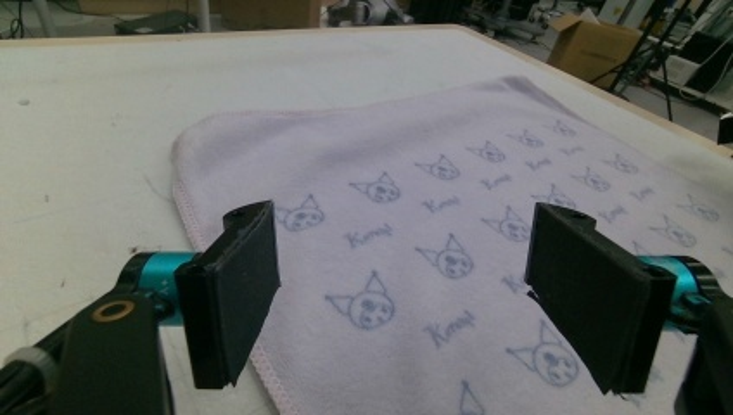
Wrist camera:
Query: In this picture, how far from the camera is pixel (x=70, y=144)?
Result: 0.21 metres.
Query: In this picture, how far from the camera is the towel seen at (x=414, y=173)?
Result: 0.25 metres.
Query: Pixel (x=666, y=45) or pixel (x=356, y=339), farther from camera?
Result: Pixel (x=666, y=45).
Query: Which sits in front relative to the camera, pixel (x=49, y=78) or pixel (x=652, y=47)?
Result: Pixel (x=49, y=78).
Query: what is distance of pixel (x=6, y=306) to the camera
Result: 0.14 metres.
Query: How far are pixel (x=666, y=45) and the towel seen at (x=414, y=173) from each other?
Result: 3.31 metres.
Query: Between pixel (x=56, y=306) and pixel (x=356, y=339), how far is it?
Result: 0.12 metres.
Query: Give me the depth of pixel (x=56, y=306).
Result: 0.14 metres.
